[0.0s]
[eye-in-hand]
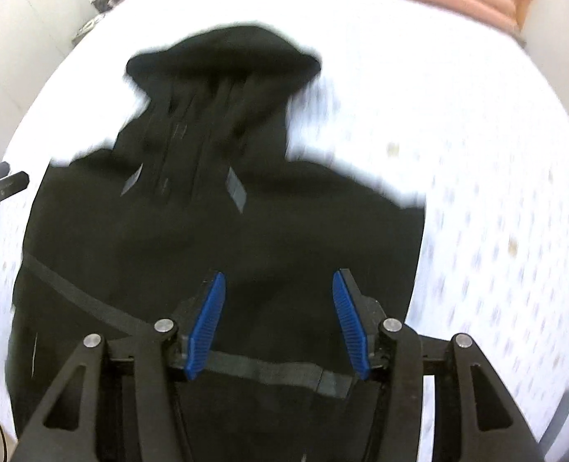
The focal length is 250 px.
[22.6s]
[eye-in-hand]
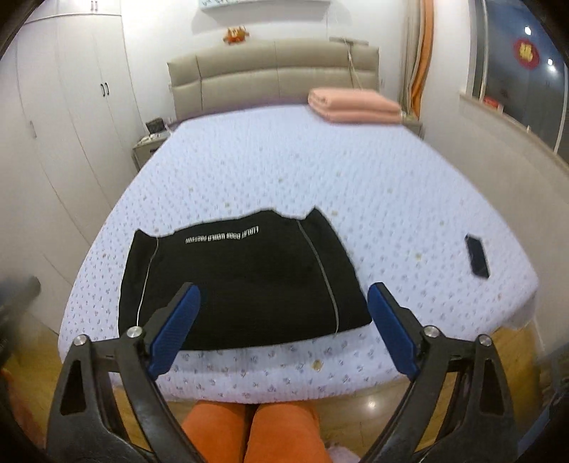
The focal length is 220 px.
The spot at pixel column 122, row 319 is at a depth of 318 millimeters.
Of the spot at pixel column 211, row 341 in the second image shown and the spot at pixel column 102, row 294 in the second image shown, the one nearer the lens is the spot at pixel column 211, row 341 in the second image shown.
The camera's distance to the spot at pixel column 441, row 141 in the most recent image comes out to 1472 millimeters.
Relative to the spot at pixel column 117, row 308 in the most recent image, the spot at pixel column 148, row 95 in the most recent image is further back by 1208 millimeters.
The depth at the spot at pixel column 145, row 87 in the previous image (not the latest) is 344 millimeters.
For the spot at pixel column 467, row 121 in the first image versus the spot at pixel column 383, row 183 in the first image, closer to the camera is the spot at pixel column 383, row 183 in the first image.
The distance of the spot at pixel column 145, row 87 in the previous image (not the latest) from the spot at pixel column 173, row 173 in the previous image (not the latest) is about 209 millimeters.
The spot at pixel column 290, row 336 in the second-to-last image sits 237 millimeters from the camera.
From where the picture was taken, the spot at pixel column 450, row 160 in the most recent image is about 1408 millimeters away.
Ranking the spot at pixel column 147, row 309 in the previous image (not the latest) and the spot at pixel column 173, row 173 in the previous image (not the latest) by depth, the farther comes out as the spot at pixel column 173, row 173 in the previous image (not the latest).
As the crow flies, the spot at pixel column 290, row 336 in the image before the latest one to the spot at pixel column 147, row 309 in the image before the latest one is 159 millimeters.
